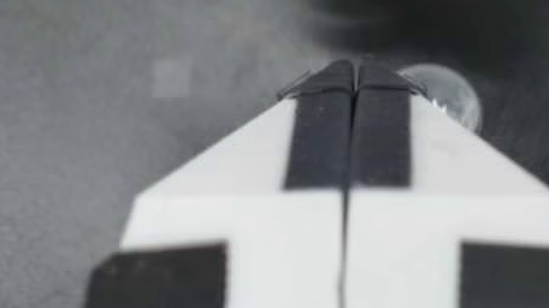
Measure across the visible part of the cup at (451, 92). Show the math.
Physical size: about 4.0 cm
Endpoints: (416, 64), (482, 116)
Apparent size = sqrt((482 - 416)^2 + (116 - 64)^2) = 84 px
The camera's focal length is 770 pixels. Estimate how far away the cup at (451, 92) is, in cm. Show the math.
Depth = focal length * physical size / apparent size = 770 * 4.0 / 84 = 36.7 cm
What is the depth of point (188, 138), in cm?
36.4
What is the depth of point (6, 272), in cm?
34.6
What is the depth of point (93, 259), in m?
0.34
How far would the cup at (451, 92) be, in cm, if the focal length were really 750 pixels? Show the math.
Depth = focal length * physical size / apparent size = 750 * 4.0 / 84 = 35.7 cm
